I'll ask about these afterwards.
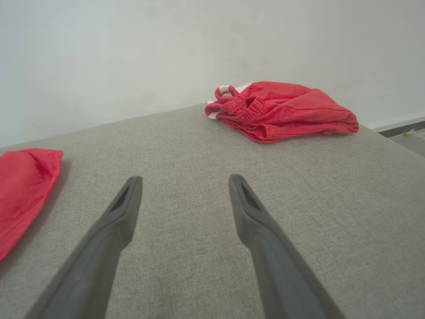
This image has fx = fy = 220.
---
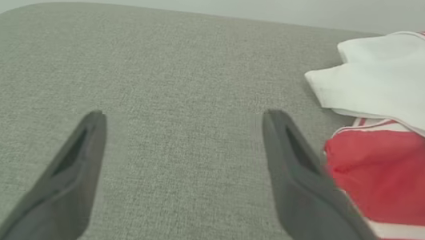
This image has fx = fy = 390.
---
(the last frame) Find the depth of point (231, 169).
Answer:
255 millimeters
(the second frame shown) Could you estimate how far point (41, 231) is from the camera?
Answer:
73 millimeters
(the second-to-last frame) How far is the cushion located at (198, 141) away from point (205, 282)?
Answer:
188 millimeters
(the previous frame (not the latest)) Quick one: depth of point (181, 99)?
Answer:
593 millimeters
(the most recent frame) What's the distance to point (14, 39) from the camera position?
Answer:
388 millimeters
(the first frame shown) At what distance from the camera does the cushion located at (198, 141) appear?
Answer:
297 millimeters
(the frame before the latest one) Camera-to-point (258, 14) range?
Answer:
552 millimeters
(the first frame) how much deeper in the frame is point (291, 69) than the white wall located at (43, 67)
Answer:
176 millimeters
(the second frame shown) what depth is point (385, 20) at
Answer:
639 millimeters
